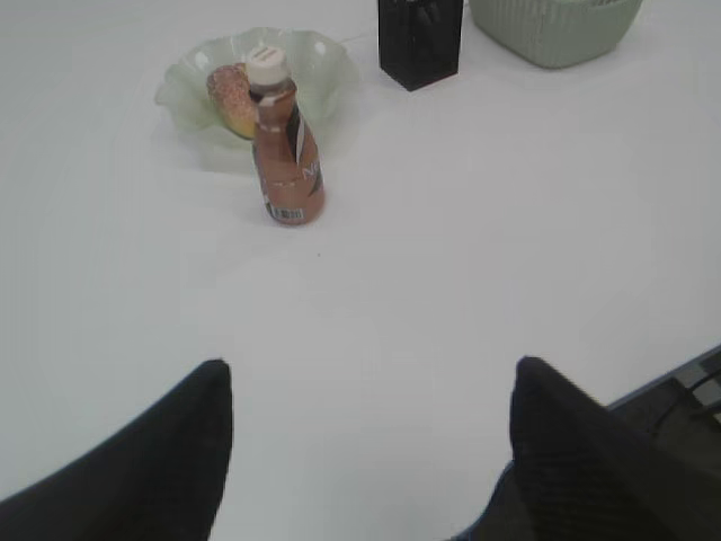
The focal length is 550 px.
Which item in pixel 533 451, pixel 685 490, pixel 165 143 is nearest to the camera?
pixel 685 490

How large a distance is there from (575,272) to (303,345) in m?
0.23

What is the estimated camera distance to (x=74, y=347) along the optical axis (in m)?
0.44

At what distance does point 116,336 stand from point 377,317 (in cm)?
20.9

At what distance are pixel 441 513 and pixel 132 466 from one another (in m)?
0.31

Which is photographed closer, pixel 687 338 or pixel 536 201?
pixel 687 338

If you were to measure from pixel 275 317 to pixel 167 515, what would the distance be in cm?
36.6

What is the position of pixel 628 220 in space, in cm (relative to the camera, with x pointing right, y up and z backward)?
(23.5, 2.8, -49.2)

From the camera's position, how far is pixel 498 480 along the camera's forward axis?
35.9cm

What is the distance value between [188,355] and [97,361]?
0.231 ft

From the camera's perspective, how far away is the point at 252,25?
755 millimetres

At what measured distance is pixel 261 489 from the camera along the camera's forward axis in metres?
0.36

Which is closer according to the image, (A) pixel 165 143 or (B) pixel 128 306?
(B) pixel 128 306

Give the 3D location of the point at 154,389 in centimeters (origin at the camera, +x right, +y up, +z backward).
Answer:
(-15.2, -10.2, -41.2)

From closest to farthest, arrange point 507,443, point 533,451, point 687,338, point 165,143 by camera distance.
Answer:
point 533,451, point 507,443, point 687,338, point 165,143

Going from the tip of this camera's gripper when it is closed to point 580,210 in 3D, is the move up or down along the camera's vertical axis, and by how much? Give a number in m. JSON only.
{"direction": "up", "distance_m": 0.070}

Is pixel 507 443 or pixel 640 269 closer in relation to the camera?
pixel 507 443

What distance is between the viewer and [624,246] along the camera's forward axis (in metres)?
0.47

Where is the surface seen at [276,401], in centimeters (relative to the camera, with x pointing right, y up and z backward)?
(-6.1, -10.8, -40.1)

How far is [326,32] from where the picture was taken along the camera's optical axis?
73.2cm

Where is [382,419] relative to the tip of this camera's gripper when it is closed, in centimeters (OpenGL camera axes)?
(1.3, -8.5, -26.7)

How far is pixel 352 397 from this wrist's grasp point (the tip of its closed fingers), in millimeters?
289

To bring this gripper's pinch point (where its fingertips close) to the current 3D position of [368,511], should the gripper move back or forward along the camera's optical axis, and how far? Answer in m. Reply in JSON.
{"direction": "forward", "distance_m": 0.230}

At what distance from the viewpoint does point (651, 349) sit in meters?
0.41

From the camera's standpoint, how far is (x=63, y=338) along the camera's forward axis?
0.45 m

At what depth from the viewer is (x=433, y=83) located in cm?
64.4

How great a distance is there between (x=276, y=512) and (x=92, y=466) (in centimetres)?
30.6
